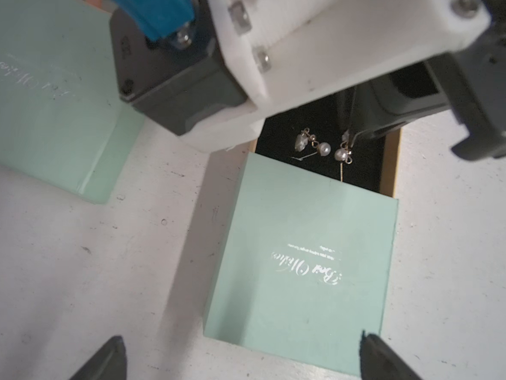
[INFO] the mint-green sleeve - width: 4 in
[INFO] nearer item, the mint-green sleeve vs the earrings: the mint-green sleeve
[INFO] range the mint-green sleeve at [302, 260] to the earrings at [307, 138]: 3 in
